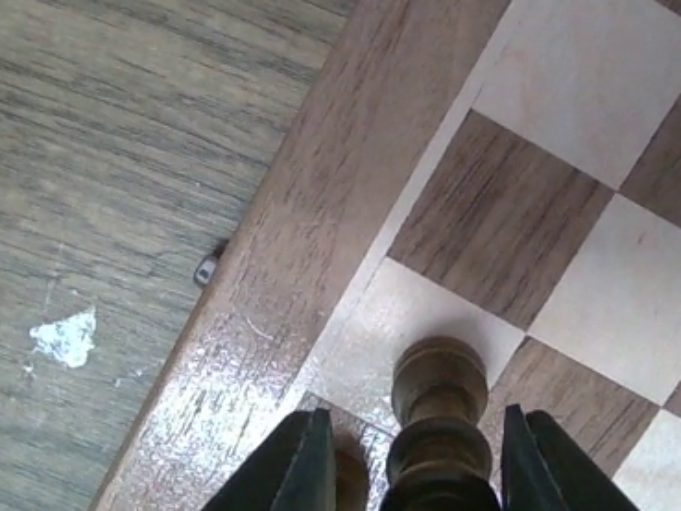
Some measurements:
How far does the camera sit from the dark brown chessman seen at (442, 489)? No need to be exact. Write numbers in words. nine centimetres
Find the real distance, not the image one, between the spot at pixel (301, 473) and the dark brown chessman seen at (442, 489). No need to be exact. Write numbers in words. two centimetres
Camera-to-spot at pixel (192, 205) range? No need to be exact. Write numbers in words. sixteen centimetres
